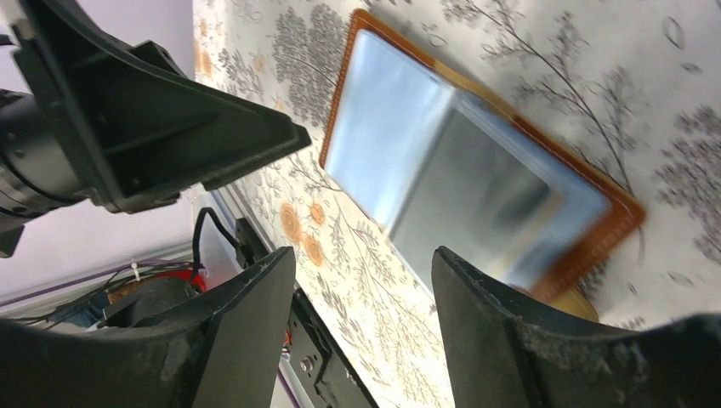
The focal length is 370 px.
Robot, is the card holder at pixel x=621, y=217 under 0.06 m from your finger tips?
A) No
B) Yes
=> A
